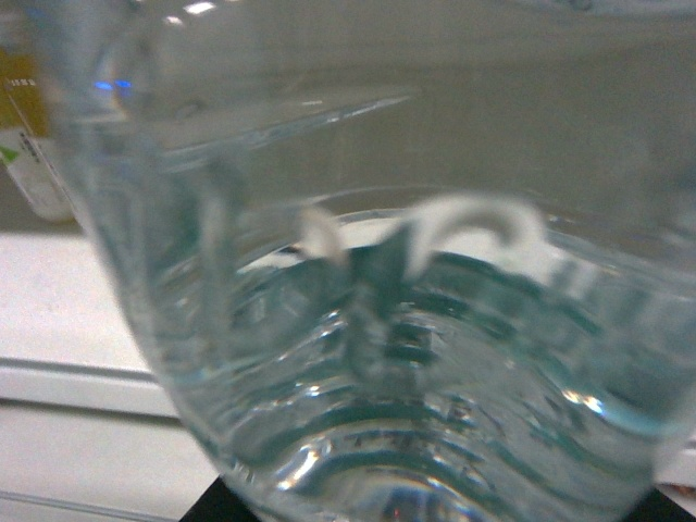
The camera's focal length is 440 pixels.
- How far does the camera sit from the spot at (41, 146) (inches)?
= 14.7
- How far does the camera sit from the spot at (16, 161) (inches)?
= 15.0
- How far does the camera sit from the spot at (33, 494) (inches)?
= 20.4
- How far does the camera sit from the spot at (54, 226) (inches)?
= 17.1
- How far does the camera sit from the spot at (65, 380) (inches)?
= 11.5
